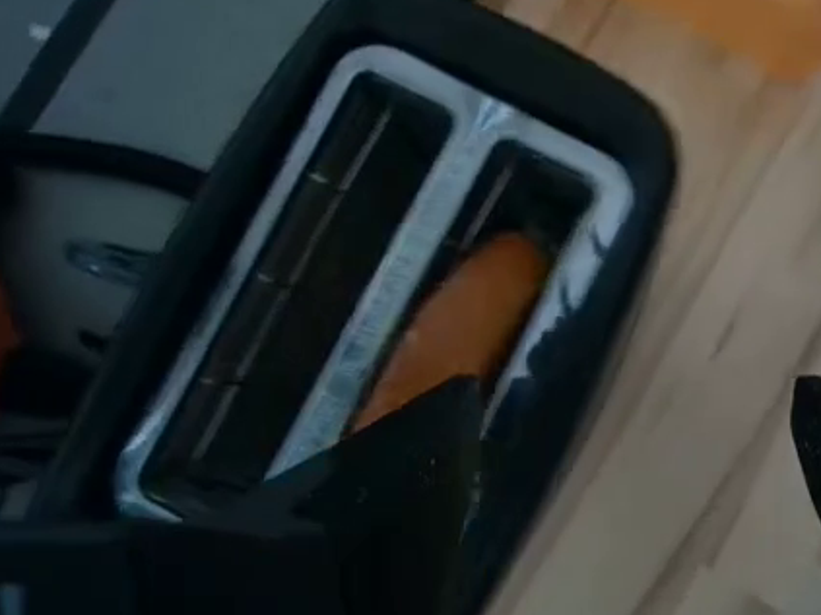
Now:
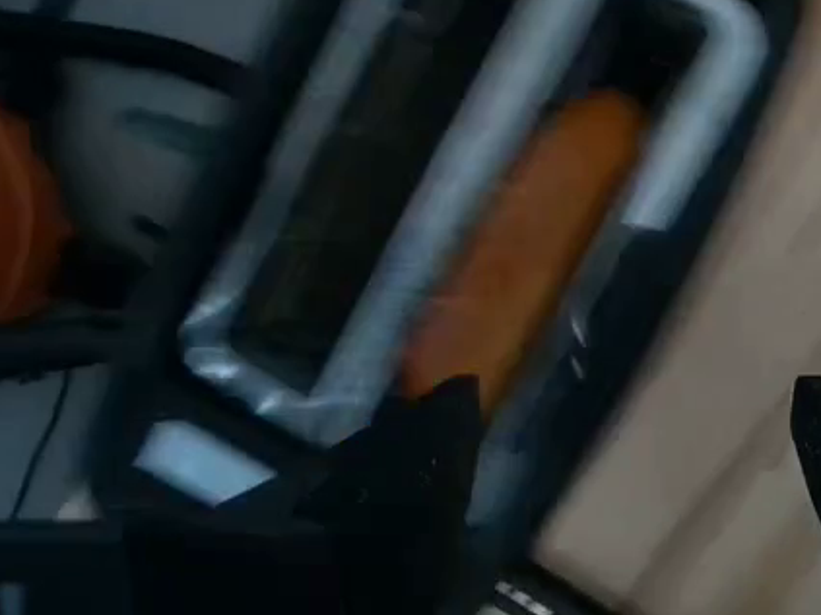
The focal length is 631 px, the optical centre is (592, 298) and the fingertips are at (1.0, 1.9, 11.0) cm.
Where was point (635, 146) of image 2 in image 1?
[534, 288]
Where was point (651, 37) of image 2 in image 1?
[543, 196]
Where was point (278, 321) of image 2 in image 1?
[204, 458]
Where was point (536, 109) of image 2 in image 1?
[443, 262]
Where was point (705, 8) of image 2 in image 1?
[586, 170]
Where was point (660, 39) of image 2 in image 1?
[551, 198]
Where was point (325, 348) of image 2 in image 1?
[255, 478]
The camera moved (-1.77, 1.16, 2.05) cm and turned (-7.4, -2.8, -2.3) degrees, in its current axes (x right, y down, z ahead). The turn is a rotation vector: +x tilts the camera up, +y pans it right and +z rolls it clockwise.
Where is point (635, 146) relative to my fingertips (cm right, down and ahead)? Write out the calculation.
In image 1: (534, 288)
Lens distortion: small
Corrected for the turn = (534, 288) rotated by (7.4, 2.8, 2.3) degrees = (567, 204)
Disparity in x = 567 - 635 = -68 px
Pixels from centre = 567 - 592 = -25 px
Depth = (focal length · move right - pixels from centre · move ahead) / disparity = (631 · (-1.77) - (-25) · 2.05) / (-68) = (-1116.87 - (-51.25)) / (-68) = -1065.62 / (-68) = 15.7 cm
Right of the camera = (x - centre x) · depth / focal length = (635 - 592) · 15.7 / 631 = 1.1 cm
Down from the camera = (y - centre y) · depth / focal length = (146 - 298) · 15.7 / 631 = -3.8 cm
From the fingertips = (right, down, depth) - fingertips = (1.1, -3.8, 15.7) - (1.0, 1.9, 11.0) = (0.1, -5.7, 4.7) cm
Between the fingers? no
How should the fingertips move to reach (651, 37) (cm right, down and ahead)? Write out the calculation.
In image 1: (543, 196)
Lens distortion: small
Corrected for the turn = (543, 196) rotated by (7.4, 2.8, 2.3) degrees = (579, 109)
Disparity in x = 579 - 651 = -72 px
Pixels from centre = 579 - 592 = -13 px
Depth = (focal length · move right - pixels from centre · move ahead) / disparity = (631 · (-1.77) - (-13) · 2.05) / (-72) = (-1116.87 - (-26.65)) / (-72) = -1090.22 / (-72) = 15.1 cm
Right of the camera = (x - centre x) · depth / focal length = (651 - 592) · 15.1 / 631 = 1.4 cm
Down from the camera = (y - centre y) · depth / focal length = (37 - 298) · 15.1 / 631 = -6.2 cm
From the fingertips = (right, down, depth) - fingertips = (1.4, -6.2, 15.1) - (1.0, 1.9, 11.0) = (0.4, -8.1, 4.1) cm
Between the fingers? no
